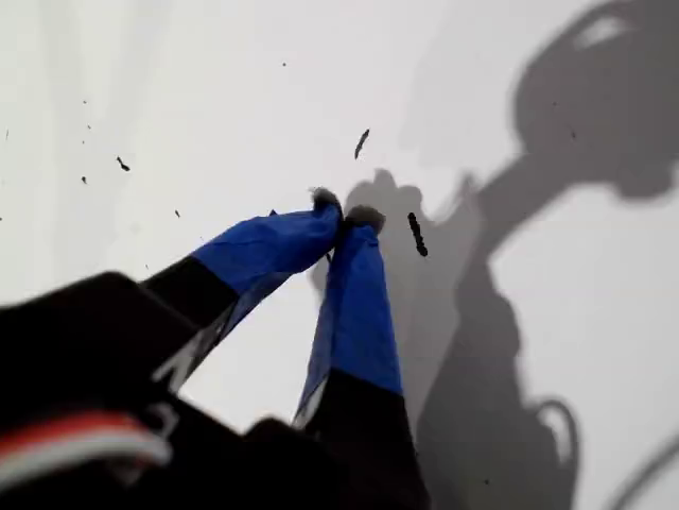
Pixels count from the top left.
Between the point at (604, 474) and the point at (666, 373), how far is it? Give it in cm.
3.3 cm
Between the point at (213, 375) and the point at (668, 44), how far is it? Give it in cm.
18.1 cm
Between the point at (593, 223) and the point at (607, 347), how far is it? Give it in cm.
3.4 cm
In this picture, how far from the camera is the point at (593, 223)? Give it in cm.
13.9 cm
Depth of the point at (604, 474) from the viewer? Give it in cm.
14.4 cm
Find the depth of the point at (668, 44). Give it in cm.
12.7 cm
